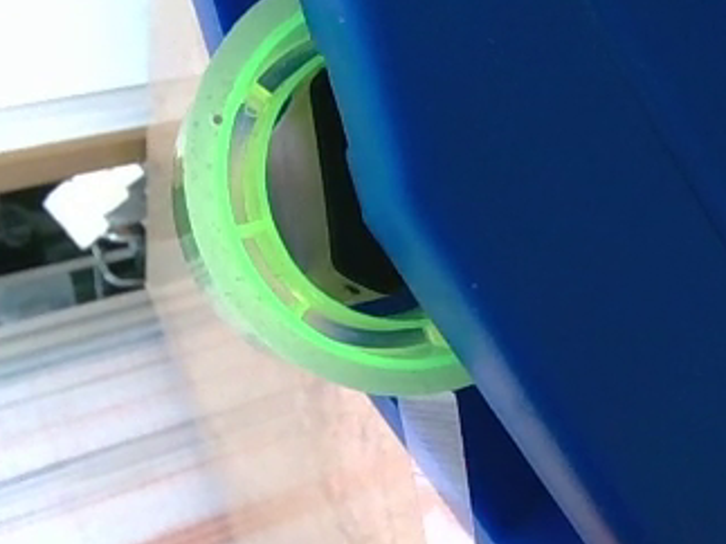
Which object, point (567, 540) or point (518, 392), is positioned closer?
point (518, 392)

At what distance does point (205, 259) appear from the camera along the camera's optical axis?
8.3cm

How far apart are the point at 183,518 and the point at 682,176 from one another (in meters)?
0.92

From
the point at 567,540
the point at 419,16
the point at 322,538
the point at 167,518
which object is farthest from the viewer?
the point at 167,518

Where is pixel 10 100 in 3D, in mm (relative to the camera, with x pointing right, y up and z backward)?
(-239, 116, -656)

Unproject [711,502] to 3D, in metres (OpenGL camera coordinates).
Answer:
(0.031, -0.020, -0.074)

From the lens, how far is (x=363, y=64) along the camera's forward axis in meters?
0.07

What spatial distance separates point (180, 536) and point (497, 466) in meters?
0.87

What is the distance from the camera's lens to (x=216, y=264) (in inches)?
3.25

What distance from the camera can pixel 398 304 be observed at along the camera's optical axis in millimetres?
86

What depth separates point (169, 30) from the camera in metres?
0.49

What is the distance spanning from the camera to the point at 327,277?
0.275 feet

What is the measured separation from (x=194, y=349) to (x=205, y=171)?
696 millimetres

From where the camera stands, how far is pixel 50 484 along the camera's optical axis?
911mm

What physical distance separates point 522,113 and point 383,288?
0.85 inches

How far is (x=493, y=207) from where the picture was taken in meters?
0.07

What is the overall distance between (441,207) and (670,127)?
2.1cm

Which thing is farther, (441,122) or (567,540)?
(567,540)

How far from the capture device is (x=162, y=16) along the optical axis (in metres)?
0.50

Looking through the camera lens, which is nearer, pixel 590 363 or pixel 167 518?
pixel 590 363

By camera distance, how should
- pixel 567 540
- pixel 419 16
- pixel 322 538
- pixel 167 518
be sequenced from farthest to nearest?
pixel 167 518 → pixel 322 538 → pixel 567 540 → pixel 419 16

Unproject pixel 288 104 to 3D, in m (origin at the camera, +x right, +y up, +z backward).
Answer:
(-0.006, 0.015, -0.083)

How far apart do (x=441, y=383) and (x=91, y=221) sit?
3.19 metres
